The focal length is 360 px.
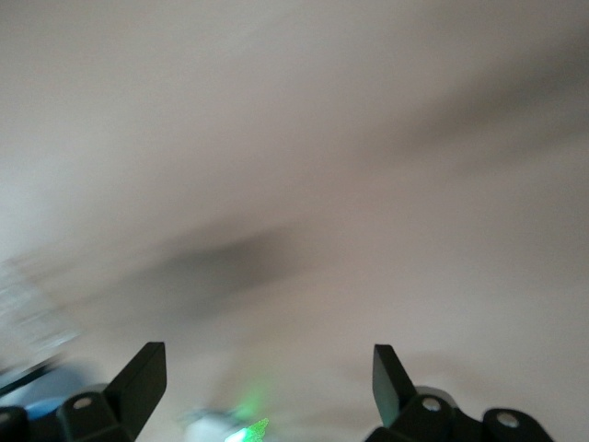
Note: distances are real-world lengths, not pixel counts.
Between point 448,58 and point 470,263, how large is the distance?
0.26 metres

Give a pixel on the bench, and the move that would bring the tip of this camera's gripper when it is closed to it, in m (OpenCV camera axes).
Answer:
(294, 138), offset (0.009, -0.159, 0.258)

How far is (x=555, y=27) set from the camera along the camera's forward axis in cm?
30.4

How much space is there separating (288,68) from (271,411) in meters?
0.73

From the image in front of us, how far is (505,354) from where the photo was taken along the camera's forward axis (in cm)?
53.0

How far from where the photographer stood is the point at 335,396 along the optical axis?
0.70 meters

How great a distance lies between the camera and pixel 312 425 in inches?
31.18

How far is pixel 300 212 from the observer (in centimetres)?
47.8

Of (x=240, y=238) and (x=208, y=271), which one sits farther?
(x=208, y=271)

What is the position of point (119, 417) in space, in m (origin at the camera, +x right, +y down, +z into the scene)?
(-0.057, 0.062, 0.112)

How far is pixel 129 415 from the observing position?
0.12 metres

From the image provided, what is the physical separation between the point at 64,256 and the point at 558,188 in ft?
2.58

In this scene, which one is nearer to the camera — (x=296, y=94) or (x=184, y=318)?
(x=296, y=94)

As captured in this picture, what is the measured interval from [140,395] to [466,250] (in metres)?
0.42

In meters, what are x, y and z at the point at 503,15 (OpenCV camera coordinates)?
(0.181, -0.181, 0.308)

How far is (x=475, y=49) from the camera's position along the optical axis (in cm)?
32.7

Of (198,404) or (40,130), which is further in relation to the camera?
(198,404)

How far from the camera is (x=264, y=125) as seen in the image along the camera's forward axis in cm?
42.2
